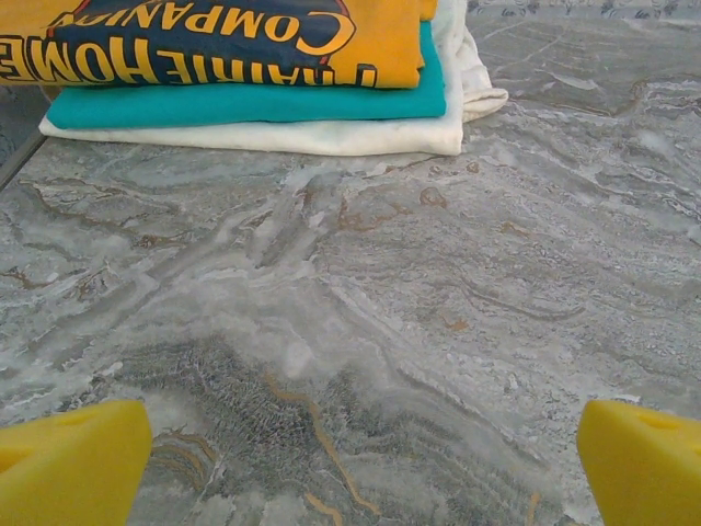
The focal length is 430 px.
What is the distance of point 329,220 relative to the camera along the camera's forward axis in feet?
0.703

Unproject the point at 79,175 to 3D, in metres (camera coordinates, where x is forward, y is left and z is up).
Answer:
(0.240, 0.156, 0.050)

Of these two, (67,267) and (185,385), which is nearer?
(185,385)

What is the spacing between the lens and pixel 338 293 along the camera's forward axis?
188 mm

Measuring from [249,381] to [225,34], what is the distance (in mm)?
174

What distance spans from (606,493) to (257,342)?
0.127 metres

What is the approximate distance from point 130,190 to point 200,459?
15.3cm

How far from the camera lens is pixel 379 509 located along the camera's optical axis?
13.6 centimetres

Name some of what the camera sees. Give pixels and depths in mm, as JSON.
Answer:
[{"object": "white t-shirt", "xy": [329, 137], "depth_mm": 240}, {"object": "teal t-shirt", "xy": [241, 104], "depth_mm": 232}]

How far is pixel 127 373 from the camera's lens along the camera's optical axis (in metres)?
0.167

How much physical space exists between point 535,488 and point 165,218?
0.653ft

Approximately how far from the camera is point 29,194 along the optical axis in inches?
9.12

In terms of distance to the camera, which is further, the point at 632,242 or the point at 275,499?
the point at 632,242

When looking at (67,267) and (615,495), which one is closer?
(615,495)

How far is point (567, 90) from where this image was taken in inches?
11.14

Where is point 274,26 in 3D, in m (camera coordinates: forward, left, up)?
(0.222, 0.042, 0.123)

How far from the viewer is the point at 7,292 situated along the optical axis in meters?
0.192

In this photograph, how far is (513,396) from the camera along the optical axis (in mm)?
158
